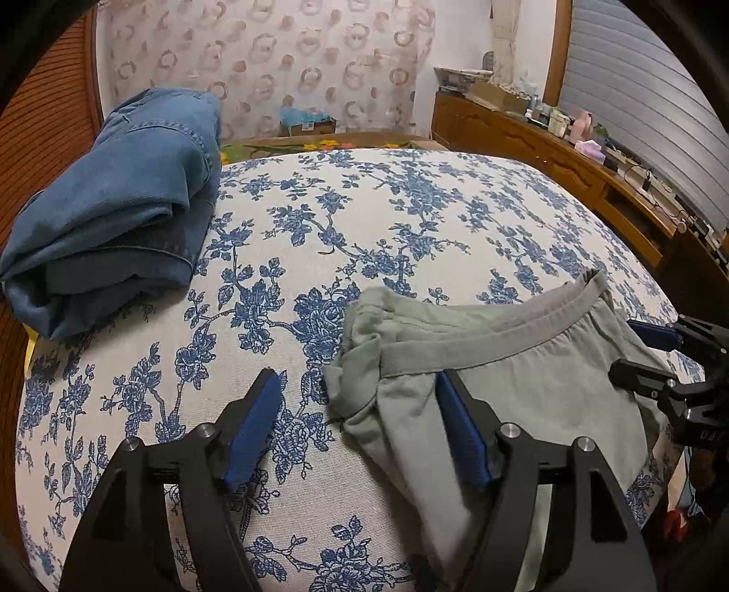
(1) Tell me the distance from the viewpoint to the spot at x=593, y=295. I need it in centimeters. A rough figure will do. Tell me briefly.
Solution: The spot at x=593, y=295 sits about 15 centimeters away.
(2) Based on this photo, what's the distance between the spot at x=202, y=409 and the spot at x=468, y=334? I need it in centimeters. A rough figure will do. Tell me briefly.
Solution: ~13 centimeters
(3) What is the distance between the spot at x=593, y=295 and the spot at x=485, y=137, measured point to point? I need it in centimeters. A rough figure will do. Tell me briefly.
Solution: About 178 centimeters, straight-line.
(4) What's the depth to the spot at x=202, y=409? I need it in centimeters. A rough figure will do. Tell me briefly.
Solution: The depth is 11 centimeters.
